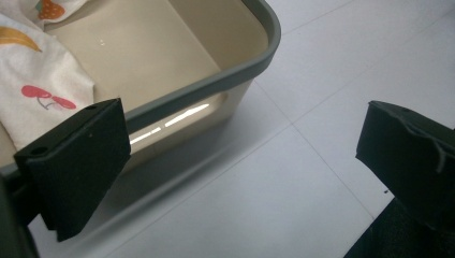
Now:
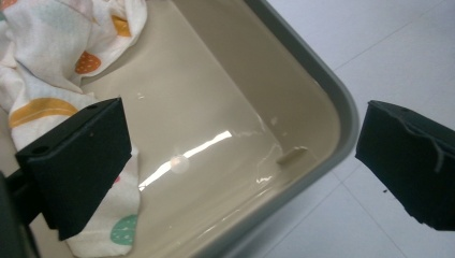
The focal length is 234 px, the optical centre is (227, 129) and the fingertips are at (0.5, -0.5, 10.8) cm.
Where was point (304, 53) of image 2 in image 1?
out of view
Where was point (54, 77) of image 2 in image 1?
[11, 11]
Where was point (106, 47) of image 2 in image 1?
out of view
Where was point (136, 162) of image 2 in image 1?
[92, 93]
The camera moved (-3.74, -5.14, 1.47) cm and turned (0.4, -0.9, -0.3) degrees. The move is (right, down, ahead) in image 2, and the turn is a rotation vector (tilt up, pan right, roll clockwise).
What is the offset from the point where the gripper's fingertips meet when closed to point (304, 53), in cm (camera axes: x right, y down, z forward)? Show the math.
In image 1: out of view, so can't triangulate
Depth by eye: about 14.9 cm
Right of the camera = (x - centre x) * depth / focal length = (304 - 227) * 14.9 / 234 = 4.9 cm
Down from the camera = (y - centre y) * depth / focal length = (53 - 129) * 14.9 / 234 = -4.8 cm
From the fingertips = (right, down, depth) - fingertips = (4.9, -4.8, 14.9) - (0.5, -0.5, 10.8) = (4.4, -4.3, 4.1) cm
Would closing now pinch that exact spot? no
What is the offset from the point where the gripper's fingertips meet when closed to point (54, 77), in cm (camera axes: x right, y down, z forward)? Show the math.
In image 1: (11, 11)
Lens distortion: small
Without the rotation = (11, 11) rotated by (-0.4, 0.9, 0.3) degrees = (19, 14)
Parallax in y = 14 - 77 = -63 px
Pixels from centre = 14 - 129 = -115 px
Depth = (focal length * move down - pixels from centre * move ahead) / parallax = (234 * (-5.14) - (-115) * 1.47) / (-63) = (-1202.76 - (-169.05)) / (-63) = -1033.71 / (-63) = 16.4 cm
Right of the camera: about -12.3 cm
Down from the camera: about -3.6 cm
From the fingertips = (right, down, depth) - fingertips = (-12.3, -3.6, 16.4) - (0.5, -0.5, 10.8) = (-12.8, -3.1, 5.6) cm
Would closing now pinch that exact spot? no
